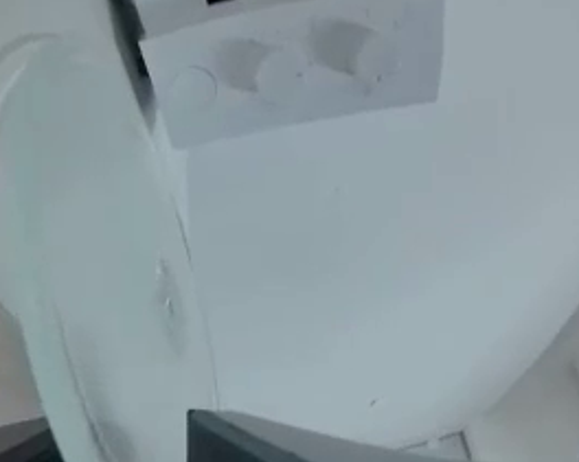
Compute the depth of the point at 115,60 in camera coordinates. 20.4cm
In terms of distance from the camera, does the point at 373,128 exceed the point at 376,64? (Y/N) Y
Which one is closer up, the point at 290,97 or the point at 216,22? The point at 216,22
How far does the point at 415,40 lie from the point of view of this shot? 26.2cm
